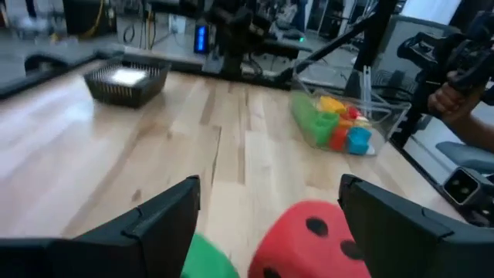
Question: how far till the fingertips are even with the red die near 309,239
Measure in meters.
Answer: 0.043 meters

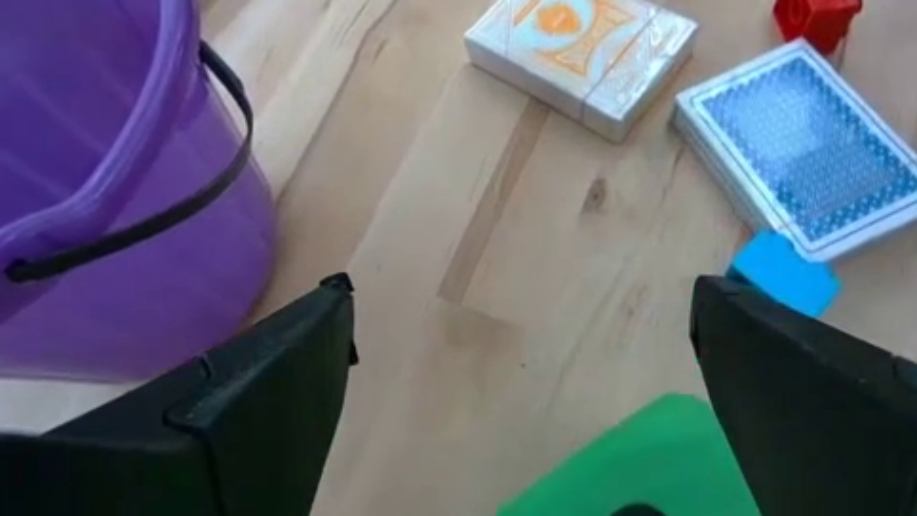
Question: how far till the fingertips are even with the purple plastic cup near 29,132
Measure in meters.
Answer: 0.163 meters

